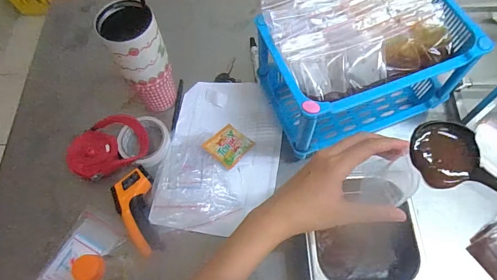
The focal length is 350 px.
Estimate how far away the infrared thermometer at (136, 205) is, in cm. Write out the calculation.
Edges: (128, 173), (150, 254)
True span ~ 14.4 cm
Span in the image = sqrt((150 - 128)**2 + (254 - 173)**2) = 84 px
Distance = focal length * true span / span in the image = 350 * 14.4 / 84 = 60.0 cm
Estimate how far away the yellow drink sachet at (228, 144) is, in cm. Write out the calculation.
Edges: (240, 131), (214, 158)
True span ~ 6.9 cm
Span in the image = sqrt((240 - 214)**2 + (158 - 131)**2) = 37 px
Distance = focal length * true span / span in the image = 350 * 6.9 / 37 = 65.3 cm
